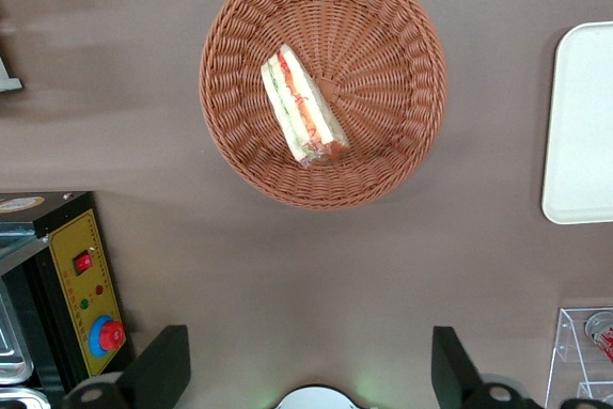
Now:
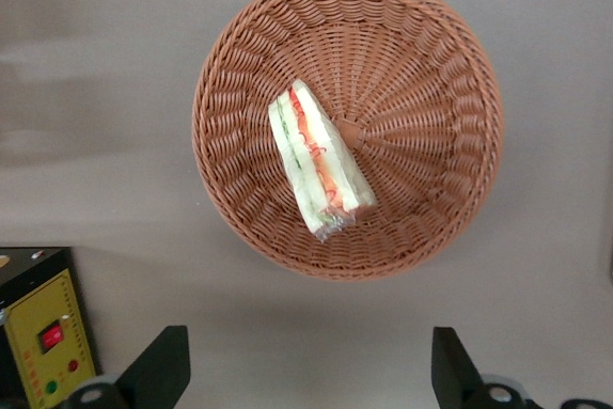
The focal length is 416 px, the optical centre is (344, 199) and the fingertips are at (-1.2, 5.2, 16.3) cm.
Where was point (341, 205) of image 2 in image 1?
[320, 140]
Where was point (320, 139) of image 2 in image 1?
[303, 90]
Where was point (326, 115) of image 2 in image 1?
[307, 74]
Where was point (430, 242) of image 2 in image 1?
[392, 176]
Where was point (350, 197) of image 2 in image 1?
[327, 133]
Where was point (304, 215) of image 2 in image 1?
[292, 149]
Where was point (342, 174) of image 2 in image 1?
[320, 117]
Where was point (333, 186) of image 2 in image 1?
[314, 125]
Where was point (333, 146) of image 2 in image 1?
[314, 96]
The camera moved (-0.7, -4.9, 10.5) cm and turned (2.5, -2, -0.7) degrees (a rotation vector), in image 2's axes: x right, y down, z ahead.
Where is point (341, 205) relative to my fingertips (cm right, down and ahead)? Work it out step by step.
Same point in image 1: (320, 140)
Lens distortion: small
With the camera's turn undone = (320, 140) rotated by (-2.5, 2, 0.7) degrees = (335, 158)
Shift in y = 158 − 205 = -47 px
Pixels from centre = 158 − 199 = -41 px
Depth = (focal length × move down − pixels from centre × move ahead) / shift = (416 × (-4.9) − (-41) × 10.5) / (-47) = (-2038.4 − (-430.5)) / (-47) = -1607.9 / (-47) = 34.2 cm
Right of the camera = (x − centre x) × depth / focal length = (341 − 344) × 34.2 / 416 = -0.2 cm
Down from the camera = (y − centre y) × depth / focal length = (205 − 199) × 34.2 / 416 = 0.5 cm
From the fingertips = (right, down, depth) − fingertips = (-0.2, 0.5, 34.2) − (-1.2, 5.2, 16.3) = (1.0, -4.7, 17.9) cm
Between the fingers? no
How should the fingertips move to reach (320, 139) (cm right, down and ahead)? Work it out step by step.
Same point in image 1: (303, 90)
Lens distortion: small
With the camera's turn undone = (303, 90) rotated by (-2.5, 2, 0.7) degrees = (319, 109)
Shift in y = 109 − 139 = -30 px
Pixels from centre = 109 − 199 = -90 px
Depth = (focal length × move down − pixels from centre × move ahead) / shift = (416 × (-4.9) − (-90) × 10.5) / (-30) = (-2038.4 − (-945)) / (-30) = -1093.4 / (-30) = 36.4 cm
Right of the camera = (x − centre x) × depth / focal length = (320 − 344) × 36.4 / 416 = -2.1 cm
Down from the camera = (y − centre y) × depth / focal length = (139 − 199) × 36.4 / 416 = -5.2 cm
From the fingertips = (right, down, depth) − fingertips = (-2.1, -5.2, 36.4) − (-1.2, 5.2, 16.3) = (-0.9, -10.4, 20.1) cm
Between the fingers? no
